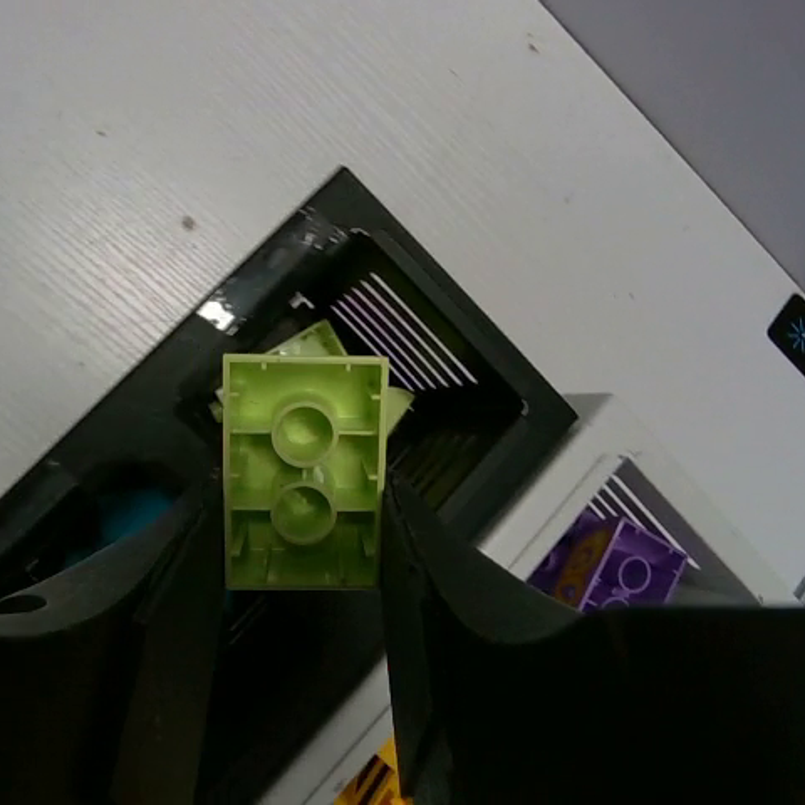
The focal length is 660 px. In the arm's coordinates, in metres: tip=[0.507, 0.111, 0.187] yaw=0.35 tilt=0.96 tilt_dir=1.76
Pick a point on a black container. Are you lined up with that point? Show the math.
Black container: at (485, 423)
Spot straight below the gripper: (306, 485)
Error right in the picture ~ 0.071 m
Error up in the picture ~ 0.017 m
Picture right, in the arm's axes = (cos(yaw), sin(yaw)) = (cos(0.35), sin(0.35)) = (0.939, 0.343)
Picture up, in the arm's axes = (-sin(yaw), cos(yaw)) = (-0.343, 0.939)
Move = error right * picture right + error up * picture up = 0.071 * (0.939, 0.343) + 0.017 * (-0.343, 0.939) = (0.061, 0.040) m
Goal = tip + move = (0.507, 0.111) + (0.061, 0.040) = (0.568, 0.151) m
Length of the move = sqrt(0.061**2 + 0.040**2) = 0.073 m
Lined up (within 0.02 m)? 0.073 >= 0.02, so no
